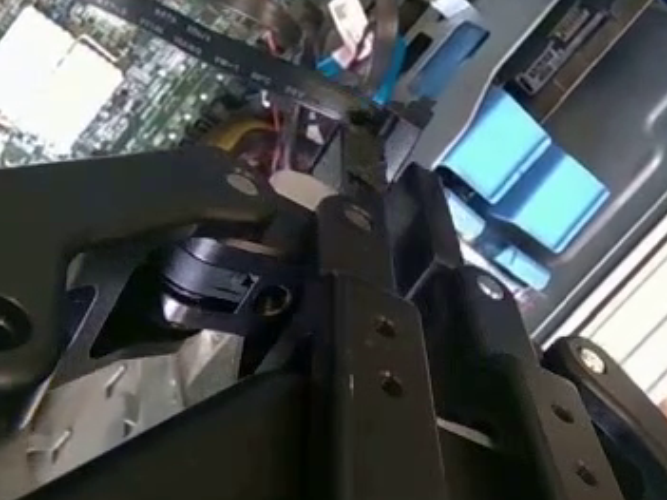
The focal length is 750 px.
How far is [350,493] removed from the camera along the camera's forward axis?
6.8 centimetres

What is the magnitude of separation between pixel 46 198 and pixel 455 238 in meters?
0.07

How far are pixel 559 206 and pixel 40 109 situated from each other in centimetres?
20.3

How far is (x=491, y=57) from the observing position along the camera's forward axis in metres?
0.22

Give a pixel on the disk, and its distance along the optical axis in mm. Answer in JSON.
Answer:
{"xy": [586, 33], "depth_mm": 208}

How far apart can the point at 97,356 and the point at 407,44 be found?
0.19 meters

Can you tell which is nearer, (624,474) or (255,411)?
(255,411)

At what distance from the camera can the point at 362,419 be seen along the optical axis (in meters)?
0.08

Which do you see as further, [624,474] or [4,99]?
[4,99]

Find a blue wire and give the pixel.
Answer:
(392,65)

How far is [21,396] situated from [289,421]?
28 millimetres

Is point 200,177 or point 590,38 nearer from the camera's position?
point 200,177

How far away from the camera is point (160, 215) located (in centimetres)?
9.6

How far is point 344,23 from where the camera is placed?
27.4 cm

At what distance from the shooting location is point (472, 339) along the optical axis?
10.9 cm

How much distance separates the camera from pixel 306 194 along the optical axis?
13.0cm

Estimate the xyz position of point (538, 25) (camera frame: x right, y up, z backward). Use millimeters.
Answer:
(60, 65, -214)

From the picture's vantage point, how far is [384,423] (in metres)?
0.08

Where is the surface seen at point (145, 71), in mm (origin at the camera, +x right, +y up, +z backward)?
(-77, 73, -307)
